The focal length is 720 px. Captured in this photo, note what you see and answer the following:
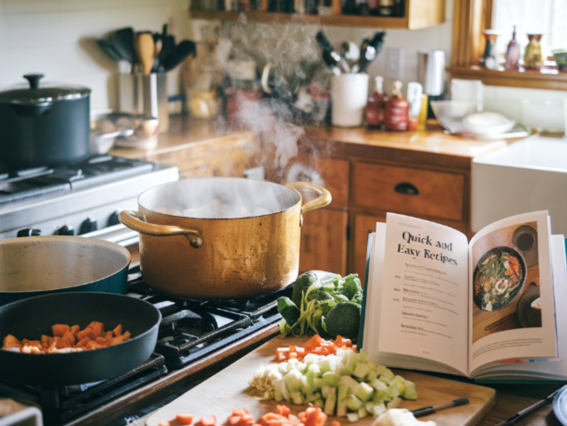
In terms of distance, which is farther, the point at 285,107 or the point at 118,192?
the point at 285,107

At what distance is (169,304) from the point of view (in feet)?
4.71

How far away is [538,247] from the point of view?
44.8 inches

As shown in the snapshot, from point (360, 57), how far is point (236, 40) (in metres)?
0.74

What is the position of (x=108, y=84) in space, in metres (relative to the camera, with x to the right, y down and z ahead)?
(-0.84, -0.62, 3.43)

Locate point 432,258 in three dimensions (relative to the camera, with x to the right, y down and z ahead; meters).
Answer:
(0.25, 0.08, 1.22)

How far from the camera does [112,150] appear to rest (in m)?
3.04

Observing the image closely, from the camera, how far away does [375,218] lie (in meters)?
3.09

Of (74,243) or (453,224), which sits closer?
(74,243)

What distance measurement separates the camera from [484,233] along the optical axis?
122 cm

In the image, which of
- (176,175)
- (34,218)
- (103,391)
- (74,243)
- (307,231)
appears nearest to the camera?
(103,391)

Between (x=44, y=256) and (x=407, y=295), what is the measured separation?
683mm

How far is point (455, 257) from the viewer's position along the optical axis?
4.02 ft

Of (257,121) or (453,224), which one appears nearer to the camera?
(453,224)

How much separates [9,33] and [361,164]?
158 centimetres

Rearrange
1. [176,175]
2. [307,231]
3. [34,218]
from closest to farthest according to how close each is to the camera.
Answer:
[34,218], [176,175], [307,231]

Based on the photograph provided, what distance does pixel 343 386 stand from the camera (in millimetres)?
1048

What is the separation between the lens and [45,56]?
10.2ft

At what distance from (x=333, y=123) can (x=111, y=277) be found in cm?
246

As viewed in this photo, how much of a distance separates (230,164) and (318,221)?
473 mm

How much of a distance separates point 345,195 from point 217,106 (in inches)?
39.4

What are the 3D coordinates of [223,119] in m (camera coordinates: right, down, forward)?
(-0.31, -0.48, 3.66)

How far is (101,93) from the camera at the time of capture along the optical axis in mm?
3404
